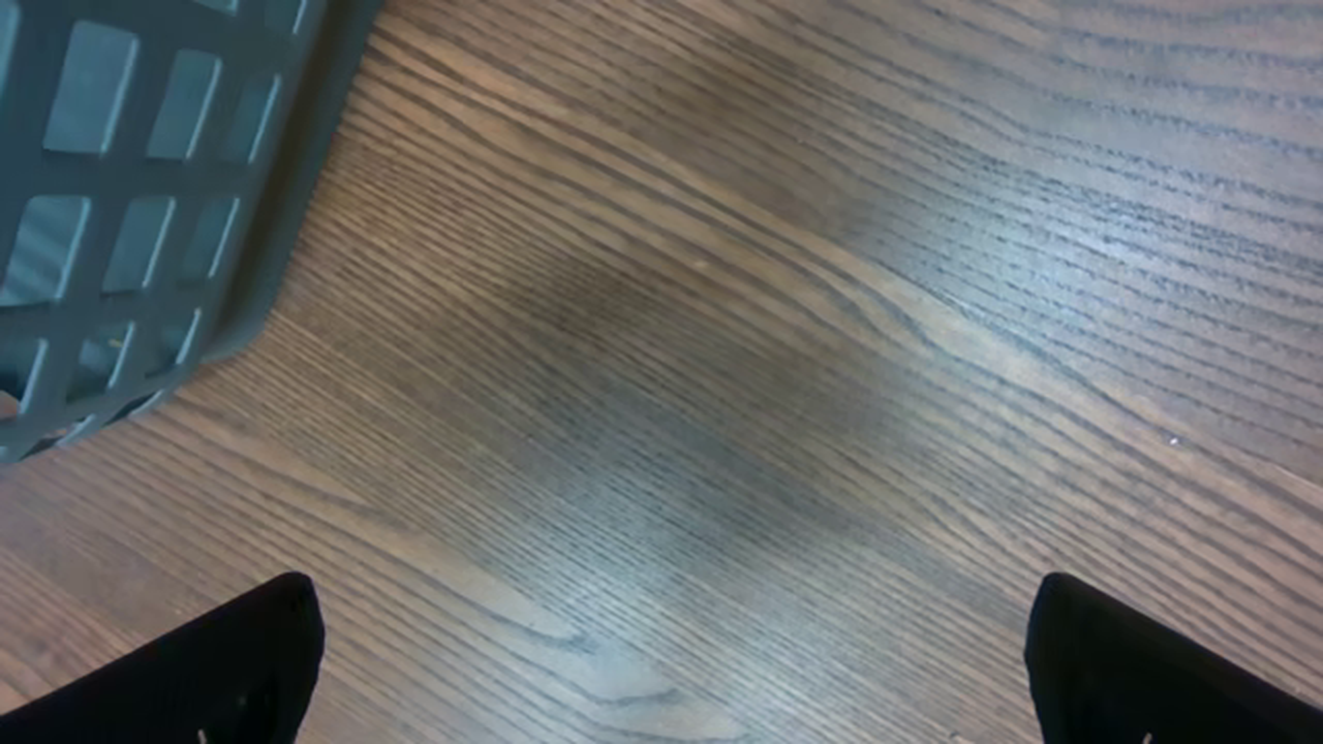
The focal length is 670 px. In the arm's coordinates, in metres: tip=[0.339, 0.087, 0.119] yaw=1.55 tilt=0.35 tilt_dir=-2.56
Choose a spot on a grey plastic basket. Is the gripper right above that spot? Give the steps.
Grey plastic basket: pixel (172, 96)
Going straight down, the gripper lands at: (741, 413)
Offset right in the picture ≈ -0.134 m
Offset up in the picture ≈ 0.087 m
Picture right, in the arm's axes = (cos(yaw), sin(yaw)) = (cos(1.55), sin(1.55)) = (0.021, 1.000)
Picture up, in the arm's axes = (-sin(yaw), cos(yaw)) = (-1.000, 0.021)
Move = offset right × picture right + offset up × picture up = -0.134 × (0.021, 1.000) + 0.087 × (-1.000, 0.021) = (-0.090, -0.132) m
Target = tip + move = (0.339, 0.087) + (-0.090, -0.132) = (0.249, -0.045) m
Distance to move = √((-0.090)² + (-0.132)²) = 0.160 m
Lined up (within 0.02 m)? 0.160 ≥ 0.02, so no
